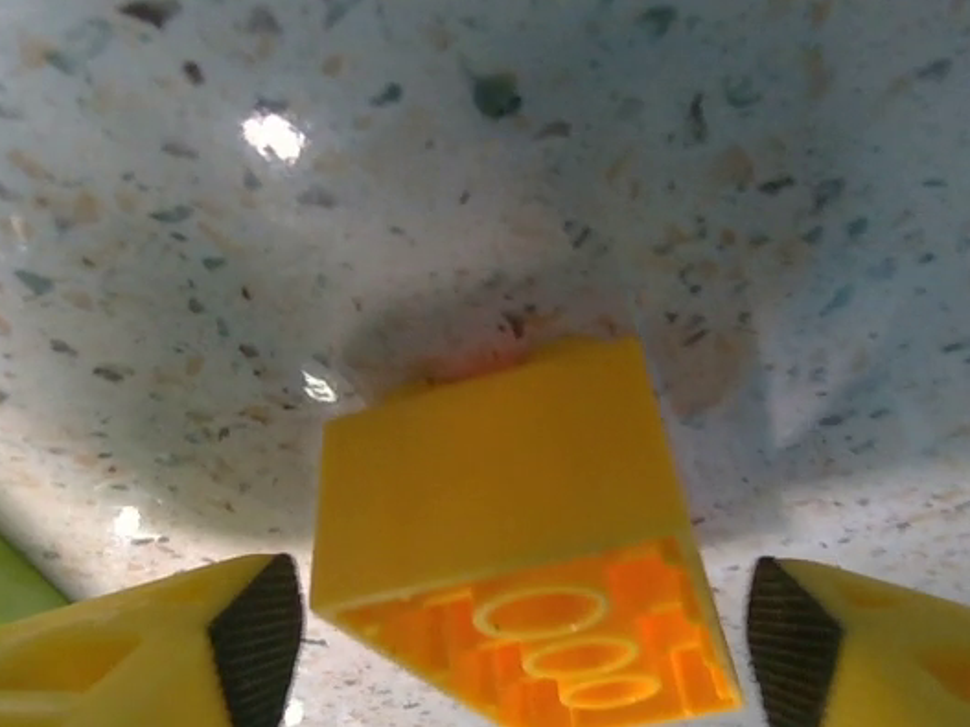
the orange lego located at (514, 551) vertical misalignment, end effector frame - 1.2 inches up
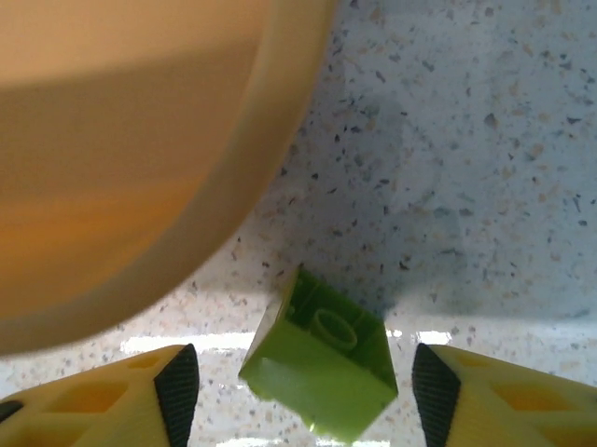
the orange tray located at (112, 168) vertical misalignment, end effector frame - 1.6 inches up
